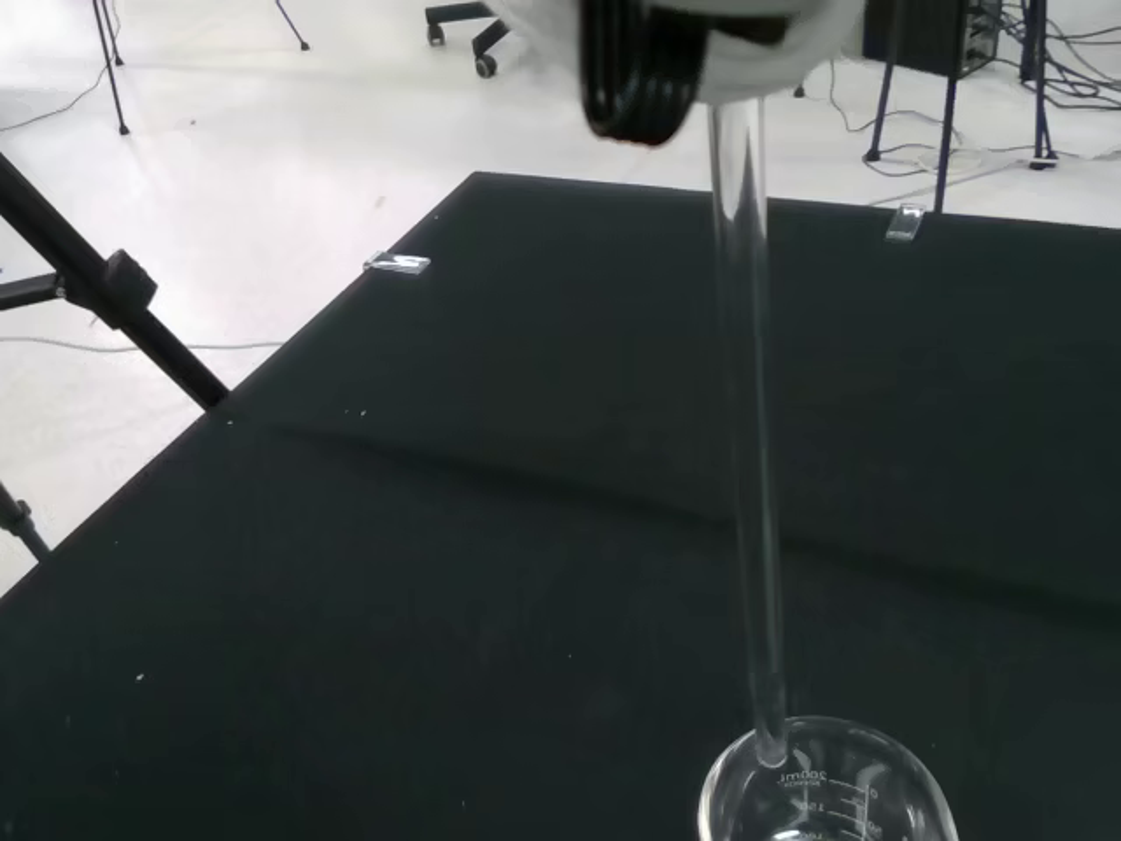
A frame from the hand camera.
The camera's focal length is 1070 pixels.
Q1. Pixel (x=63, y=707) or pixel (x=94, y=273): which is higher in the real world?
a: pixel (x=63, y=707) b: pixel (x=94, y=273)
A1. b

